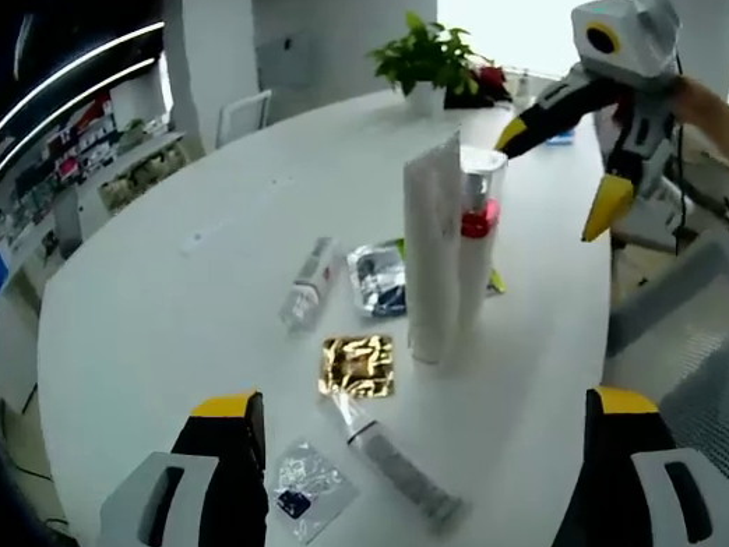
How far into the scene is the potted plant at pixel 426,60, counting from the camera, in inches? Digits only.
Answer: 29.4
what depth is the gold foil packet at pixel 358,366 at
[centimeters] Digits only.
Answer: 25.4
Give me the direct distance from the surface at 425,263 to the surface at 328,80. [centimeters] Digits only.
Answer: 289.0
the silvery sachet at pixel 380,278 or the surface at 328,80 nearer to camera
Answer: silvery sachet at pixel 380,278
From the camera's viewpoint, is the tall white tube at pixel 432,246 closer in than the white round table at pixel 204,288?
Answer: yes
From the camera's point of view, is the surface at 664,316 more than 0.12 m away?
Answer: yes
